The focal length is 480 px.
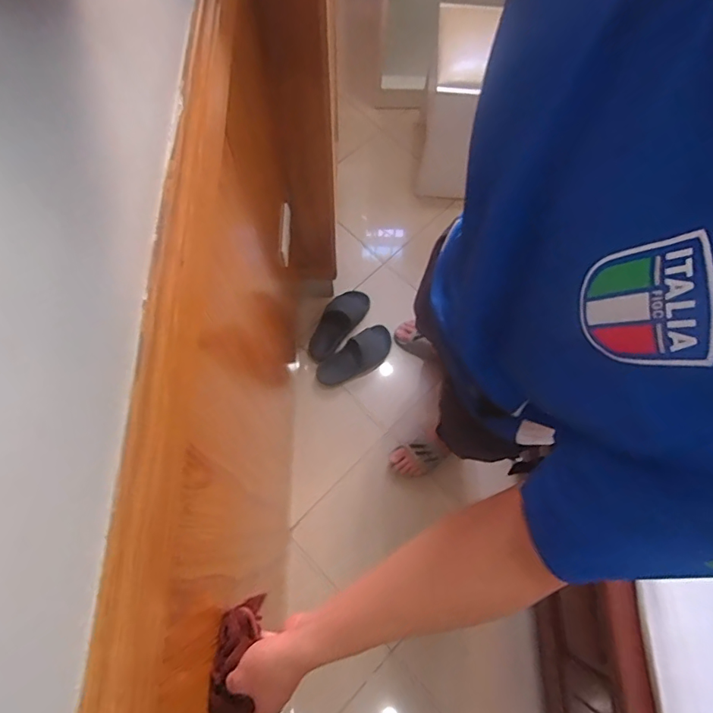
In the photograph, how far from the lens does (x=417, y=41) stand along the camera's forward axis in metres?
1.594

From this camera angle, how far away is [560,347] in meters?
0.295

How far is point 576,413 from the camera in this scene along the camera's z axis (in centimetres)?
28.6

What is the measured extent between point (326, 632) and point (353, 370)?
1.018 meters

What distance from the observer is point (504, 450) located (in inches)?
24.71

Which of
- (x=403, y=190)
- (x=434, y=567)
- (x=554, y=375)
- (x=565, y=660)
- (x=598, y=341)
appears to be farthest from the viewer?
(x=403, y=190)

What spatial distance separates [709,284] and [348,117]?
1.698 m

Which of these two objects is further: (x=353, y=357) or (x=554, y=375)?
(x=353, y=357)

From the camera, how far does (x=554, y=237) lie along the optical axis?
285 millimetres

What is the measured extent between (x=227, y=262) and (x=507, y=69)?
1.183 m

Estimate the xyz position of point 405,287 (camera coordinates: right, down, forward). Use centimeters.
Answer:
(15.0, -21.3, 148.2)

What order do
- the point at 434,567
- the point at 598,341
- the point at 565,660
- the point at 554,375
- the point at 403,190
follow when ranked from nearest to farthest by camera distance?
1. the point at 598,341
2. the point at 554,375
3. the point at 434,567
4. the point at 565,660
5. the point at 403,190

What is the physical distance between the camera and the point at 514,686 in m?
1.253

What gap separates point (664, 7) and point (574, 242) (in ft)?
0.348

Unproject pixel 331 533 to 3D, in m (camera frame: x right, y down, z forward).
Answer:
(-0.070, 0.486, 1.324)

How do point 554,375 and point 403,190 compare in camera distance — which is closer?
point 554,375

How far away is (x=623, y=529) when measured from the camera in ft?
0.914

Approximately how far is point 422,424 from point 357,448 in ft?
0.674

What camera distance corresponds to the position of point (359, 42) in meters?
1.546

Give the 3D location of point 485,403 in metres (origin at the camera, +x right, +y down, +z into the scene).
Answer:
(0.147, 0.054, 0.551)

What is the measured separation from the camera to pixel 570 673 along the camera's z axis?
1.110 m

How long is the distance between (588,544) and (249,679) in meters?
0.360

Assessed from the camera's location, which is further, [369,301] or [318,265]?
[369,301]
